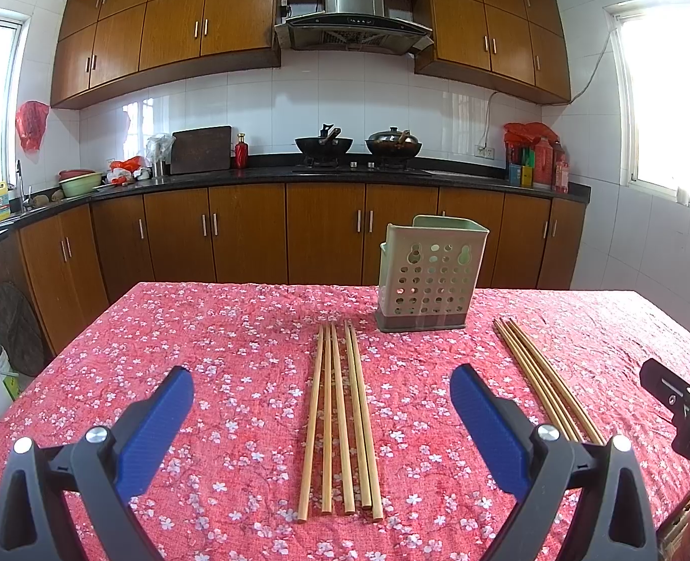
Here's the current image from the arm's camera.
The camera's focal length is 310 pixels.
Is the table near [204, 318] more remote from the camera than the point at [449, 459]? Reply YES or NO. YES
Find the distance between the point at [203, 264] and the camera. About 57.9 inches
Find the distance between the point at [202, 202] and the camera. About 53.2 inches
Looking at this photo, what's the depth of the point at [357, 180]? About 55.4 inches
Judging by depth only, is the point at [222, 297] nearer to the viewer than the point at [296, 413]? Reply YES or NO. NO
